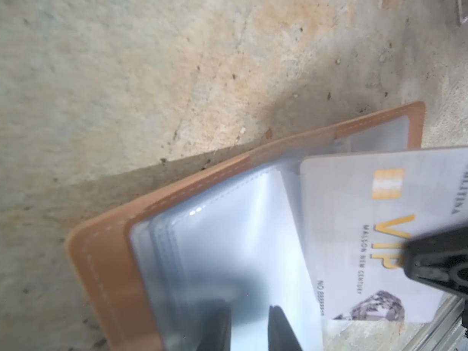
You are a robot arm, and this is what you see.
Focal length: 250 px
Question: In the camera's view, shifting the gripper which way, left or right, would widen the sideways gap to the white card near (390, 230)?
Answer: Left

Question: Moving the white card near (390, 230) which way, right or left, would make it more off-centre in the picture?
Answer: Right

